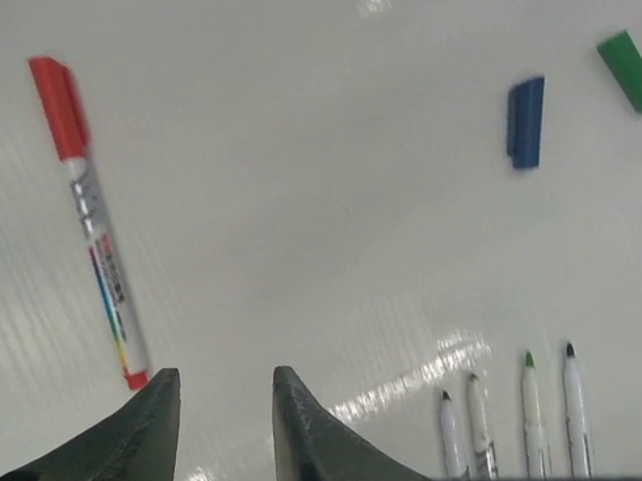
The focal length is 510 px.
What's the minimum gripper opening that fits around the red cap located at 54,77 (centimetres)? About 1.5 centimetres.
